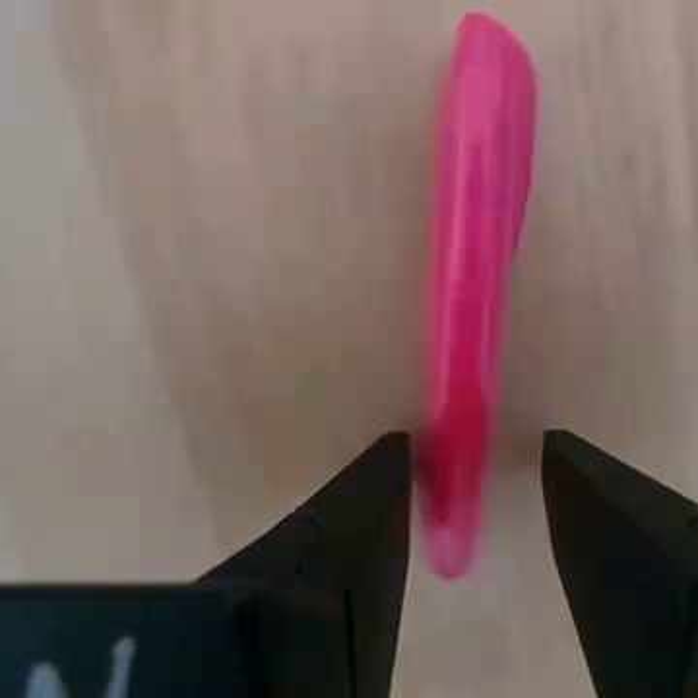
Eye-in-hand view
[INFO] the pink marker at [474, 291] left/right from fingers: left 2 millimetres
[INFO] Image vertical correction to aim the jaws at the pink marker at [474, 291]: up
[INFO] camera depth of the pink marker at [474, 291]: 99 millimetres
